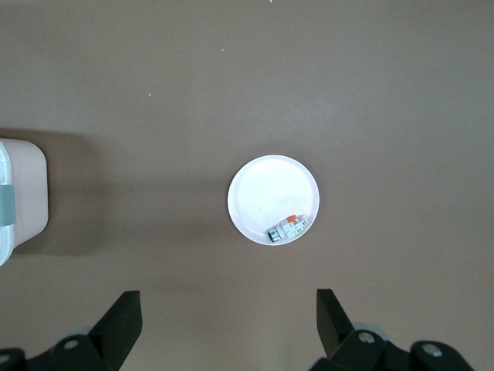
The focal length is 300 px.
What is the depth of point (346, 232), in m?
0.628
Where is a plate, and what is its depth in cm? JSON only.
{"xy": [273, 188], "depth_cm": 61.2}
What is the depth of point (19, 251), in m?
0.632
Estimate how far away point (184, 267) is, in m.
0.638
